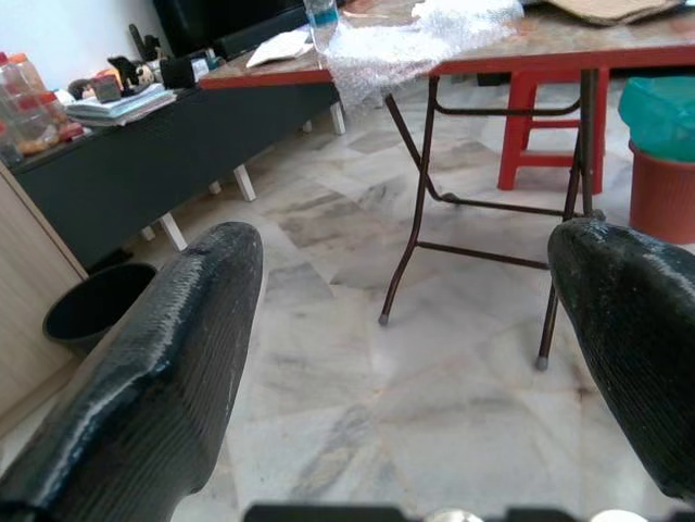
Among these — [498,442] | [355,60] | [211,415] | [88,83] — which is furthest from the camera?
[88,83]

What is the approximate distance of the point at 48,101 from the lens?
1.329 m

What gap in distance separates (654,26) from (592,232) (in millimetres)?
548

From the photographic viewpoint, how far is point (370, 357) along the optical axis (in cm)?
112.4

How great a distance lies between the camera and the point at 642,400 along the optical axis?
0.233 ft

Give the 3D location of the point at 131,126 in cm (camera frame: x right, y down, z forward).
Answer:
(-66.8, -39.7, 136.5)

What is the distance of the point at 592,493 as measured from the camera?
79.4cm

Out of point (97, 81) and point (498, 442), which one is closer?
point (498, 442)

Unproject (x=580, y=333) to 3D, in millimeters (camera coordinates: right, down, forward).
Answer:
(47, 16, 89)

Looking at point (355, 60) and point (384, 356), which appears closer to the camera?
point (355, 60)

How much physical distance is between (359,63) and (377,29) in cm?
13.5

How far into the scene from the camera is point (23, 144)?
1.237 meters

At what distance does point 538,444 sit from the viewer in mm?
874

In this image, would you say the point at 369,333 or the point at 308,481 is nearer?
the point at 308,481

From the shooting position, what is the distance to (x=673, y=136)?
1.050 m

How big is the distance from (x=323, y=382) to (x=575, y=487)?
0.570 meters

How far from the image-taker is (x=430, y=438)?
0.923 metres

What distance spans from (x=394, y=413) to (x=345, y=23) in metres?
0.793

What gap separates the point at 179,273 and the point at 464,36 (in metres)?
0.613

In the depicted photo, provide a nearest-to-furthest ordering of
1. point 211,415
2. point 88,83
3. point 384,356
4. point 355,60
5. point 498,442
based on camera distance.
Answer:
point 211,415 < point 355,60 < point 498,442 < point 384,356 < point 88,83

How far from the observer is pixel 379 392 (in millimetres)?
1037

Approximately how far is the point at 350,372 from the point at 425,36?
0.777 metres

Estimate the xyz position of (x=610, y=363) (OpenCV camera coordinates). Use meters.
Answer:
(0.047, 0.020, 0.078)
